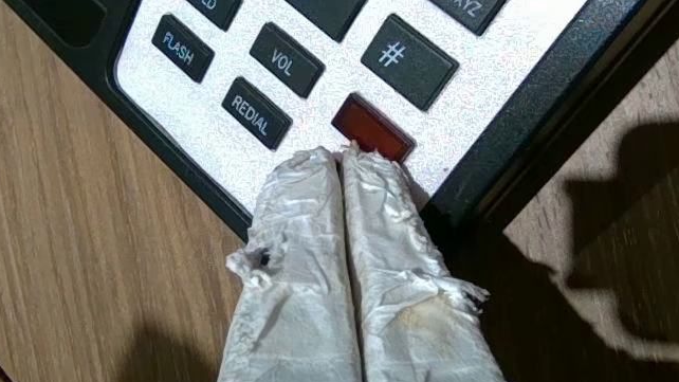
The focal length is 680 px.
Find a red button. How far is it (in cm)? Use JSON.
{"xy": [358, 119], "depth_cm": 12.5}
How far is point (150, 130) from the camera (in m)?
0.15
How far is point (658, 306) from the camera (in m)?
0.14
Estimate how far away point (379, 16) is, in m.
0.12
